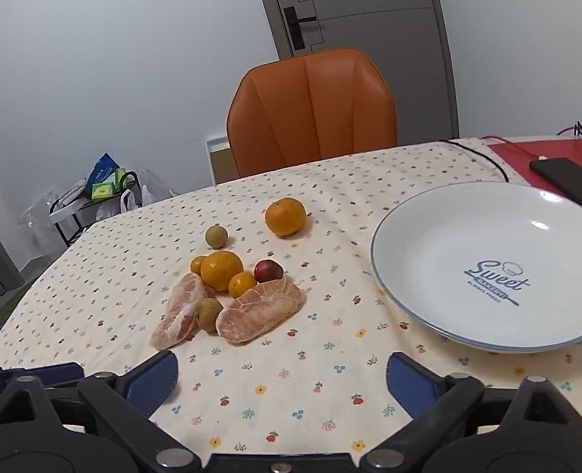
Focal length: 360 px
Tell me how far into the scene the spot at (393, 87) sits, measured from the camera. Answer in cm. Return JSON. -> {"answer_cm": 177.4}
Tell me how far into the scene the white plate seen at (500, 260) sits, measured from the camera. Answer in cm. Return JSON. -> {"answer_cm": 26.9}
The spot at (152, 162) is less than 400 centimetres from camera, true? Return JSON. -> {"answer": true}
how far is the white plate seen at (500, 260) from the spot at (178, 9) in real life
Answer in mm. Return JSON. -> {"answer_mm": 1976}
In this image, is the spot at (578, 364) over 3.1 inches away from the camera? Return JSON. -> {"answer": true}
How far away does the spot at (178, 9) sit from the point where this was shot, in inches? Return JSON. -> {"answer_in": 62.4}
